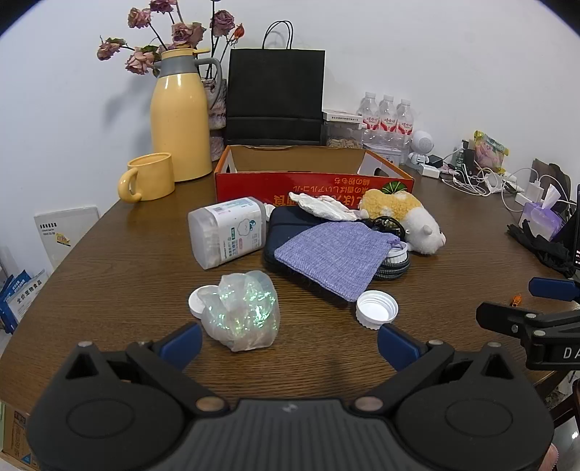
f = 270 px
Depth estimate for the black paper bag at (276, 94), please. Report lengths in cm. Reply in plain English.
Measured from the camera, the black paper bag at (276, 94) is 61.1 centimeters away.

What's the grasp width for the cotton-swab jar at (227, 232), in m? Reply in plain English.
The breadth of the cotton-swab jar at (227, 232) is about 0.092 meters.

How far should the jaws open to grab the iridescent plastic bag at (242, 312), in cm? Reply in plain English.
The width of the iridescent plastic bag at (242, 312) is 5.9 centimeters.

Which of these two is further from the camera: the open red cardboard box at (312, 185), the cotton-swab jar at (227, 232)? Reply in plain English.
Of the open red cardboard box at (312, 185) and the cotton-swab jar at (227, 232), the more remote from the camera is the open red cardboard box.

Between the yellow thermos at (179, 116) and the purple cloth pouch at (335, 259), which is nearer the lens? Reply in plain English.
Between the yellow thermos at (179, 116) and the purple cloth pouch at (335, 259), the nearer to the camera turns out to be the purple cloth pouch.

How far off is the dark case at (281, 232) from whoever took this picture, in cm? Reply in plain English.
In this image, the depth of the dark case at (281, 232) is roughly 32.4 centimeters.

